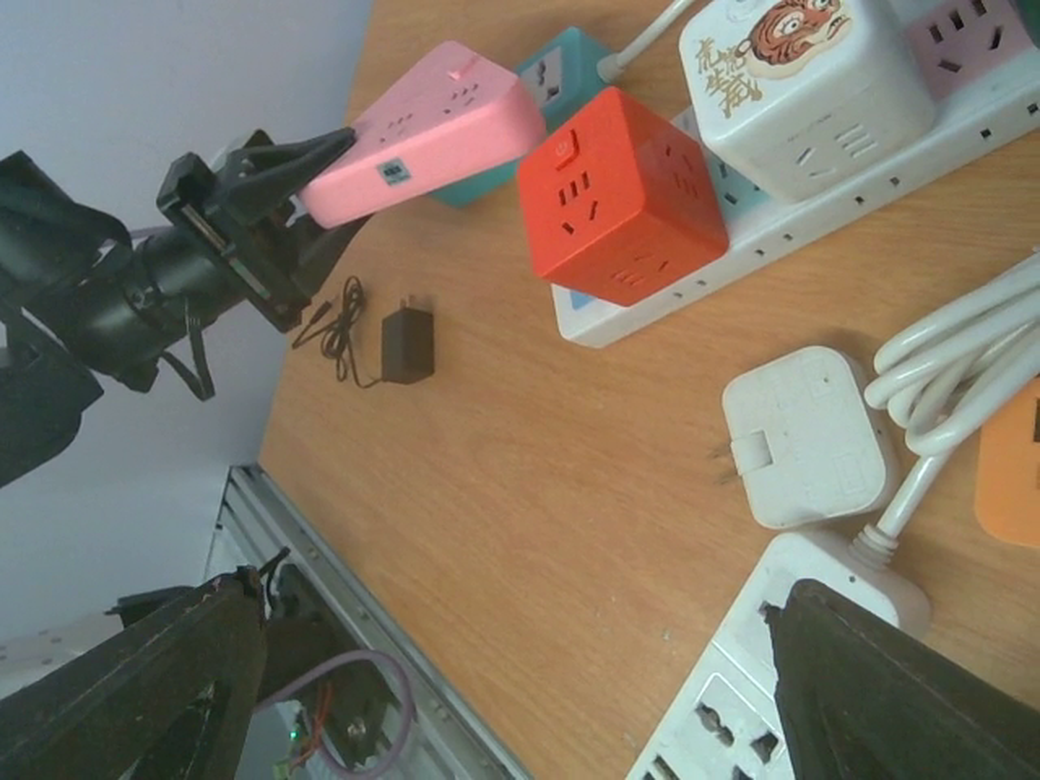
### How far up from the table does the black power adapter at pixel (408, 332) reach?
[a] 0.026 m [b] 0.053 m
a

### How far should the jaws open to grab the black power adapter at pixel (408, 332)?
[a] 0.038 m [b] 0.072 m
a

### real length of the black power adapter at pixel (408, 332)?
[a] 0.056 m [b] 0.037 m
a

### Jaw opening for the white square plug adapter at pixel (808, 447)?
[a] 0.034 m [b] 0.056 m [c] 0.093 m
b

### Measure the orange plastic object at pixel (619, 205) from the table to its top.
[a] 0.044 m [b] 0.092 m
b

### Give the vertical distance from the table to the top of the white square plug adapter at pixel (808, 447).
0.017 m

